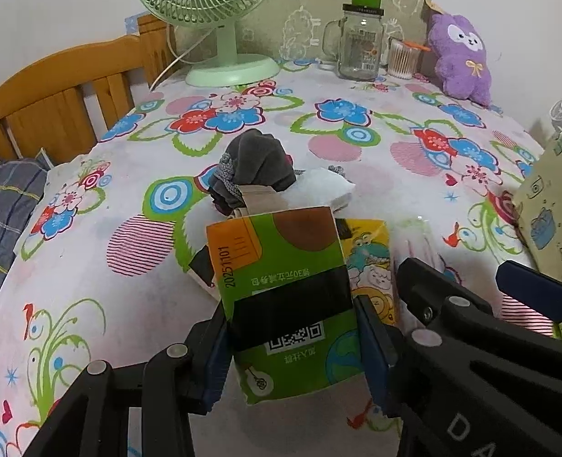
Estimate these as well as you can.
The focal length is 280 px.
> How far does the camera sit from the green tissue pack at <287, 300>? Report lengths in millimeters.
The green tissue pack at <287, 300> sits about 98 mm away.
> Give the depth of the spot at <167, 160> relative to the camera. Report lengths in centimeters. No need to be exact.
Roughly 26 cm from the viewpoint.
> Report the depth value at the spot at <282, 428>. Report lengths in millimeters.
It's roughly 109 mm from the lens.
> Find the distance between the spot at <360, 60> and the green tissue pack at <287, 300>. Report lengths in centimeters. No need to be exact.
Estimated: 45 cm.
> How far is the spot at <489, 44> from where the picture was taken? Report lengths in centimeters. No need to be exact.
It's 43 cm away.
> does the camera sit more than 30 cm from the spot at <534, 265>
no
